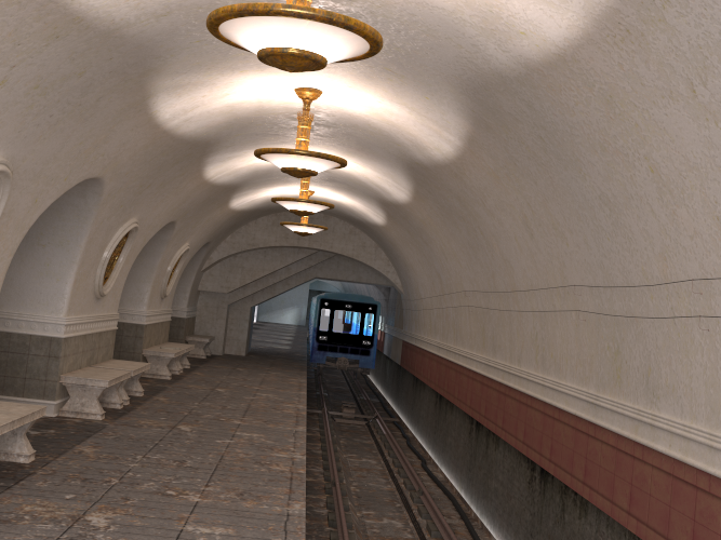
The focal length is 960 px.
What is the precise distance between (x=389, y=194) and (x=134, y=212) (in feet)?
15.2

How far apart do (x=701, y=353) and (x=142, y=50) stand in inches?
190

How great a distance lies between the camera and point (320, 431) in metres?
20.1

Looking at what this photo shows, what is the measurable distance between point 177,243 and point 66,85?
36.2 feet

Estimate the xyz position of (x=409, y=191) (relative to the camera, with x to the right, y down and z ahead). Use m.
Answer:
(0.74, -1.19, 14.53)

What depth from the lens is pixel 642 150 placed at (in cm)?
613

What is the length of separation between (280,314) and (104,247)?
49.5 m

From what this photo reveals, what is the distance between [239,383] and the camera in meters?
18.6

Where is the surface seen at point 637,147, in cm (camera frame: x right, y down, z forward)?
(178, -79, 618)

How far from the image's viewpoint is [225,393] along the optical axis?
16577 mm

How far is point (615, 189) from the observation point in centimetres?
694

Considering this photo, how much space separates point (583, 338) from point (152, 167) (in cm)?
593

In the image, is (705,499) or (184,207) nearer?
(705,499)

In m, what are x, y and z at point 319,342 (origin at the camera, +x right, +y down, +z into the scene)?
(-1.36, 2.40, 31.66)

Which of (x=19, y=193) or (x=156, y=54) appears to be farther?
(x=19, y=193)

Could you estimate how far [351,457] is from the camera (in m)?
18.5

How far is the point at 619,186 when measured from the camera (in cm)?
683

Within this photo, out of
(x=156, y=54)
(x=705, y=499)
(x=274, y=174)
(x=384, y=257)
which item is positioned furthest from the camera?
(x=384, y=257)

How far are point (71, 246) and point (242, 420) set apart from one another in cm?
347

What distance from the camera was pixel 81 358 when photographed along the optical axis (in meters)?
13.0

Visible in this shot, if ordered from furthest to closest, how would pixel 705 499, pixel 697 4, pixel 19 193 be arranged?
pixel 19 193 > pixel 705 499 > pixel 697 4

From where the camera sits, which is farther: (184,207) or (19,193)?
(184,207)

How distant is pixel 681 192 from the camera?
5.91m
